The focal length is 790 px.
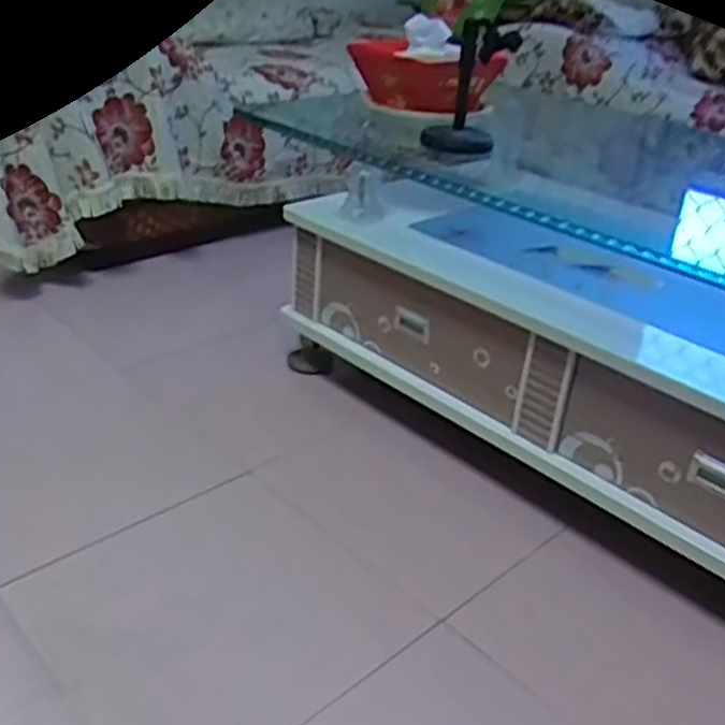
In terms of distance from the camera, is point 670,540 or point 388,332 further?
point 388,332

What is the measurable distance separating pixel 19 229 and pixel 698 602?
1482 mm

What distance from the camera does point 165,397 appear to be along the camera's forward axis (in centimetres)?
173.7

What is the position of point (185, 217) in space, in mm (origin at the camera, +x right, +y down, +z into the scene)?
(-419, -343, 1882)

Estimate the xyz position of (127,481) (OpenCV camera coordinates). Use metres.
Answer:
(-0.522, 0.265, 1.763)

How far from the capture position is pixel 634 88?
1969mm

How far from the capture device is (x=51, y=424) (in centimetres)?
177.1

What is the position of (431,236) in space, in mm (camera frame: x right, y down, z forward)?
(119, -218, 1380)

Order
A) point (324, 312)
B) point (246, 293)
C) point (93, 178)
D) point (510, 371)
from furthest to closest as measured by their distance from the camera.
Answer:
1. point (246, 293)
2. point (93, 178)
3. point (324, 312)
4. point (510, 371)

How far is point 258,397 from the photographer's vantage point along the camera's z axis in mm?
1651

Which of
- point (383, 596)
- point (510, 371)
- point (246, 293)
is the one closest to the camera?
point (383, 596)

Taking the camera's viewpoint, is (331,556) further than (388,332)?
No

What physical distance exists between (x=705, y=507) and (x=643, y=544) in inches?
4.27

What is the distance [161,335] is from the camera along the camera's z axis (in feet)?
6.105

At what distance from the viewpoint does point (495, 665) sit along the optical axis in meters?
0.988

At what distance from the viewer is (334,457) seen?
5.134 ft

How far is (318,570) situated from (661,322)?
22.74 inches

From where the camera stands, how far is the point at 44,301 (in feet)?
5.829

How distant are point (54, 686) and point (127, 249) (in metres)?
1.144

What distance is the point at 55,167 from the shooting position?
5.534 ft

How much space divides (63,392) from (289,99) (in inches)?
38.77

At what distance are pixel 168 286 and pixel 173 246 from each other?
0.320 ft

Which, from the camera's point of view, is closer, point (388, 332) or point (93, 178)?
point (388, 332)
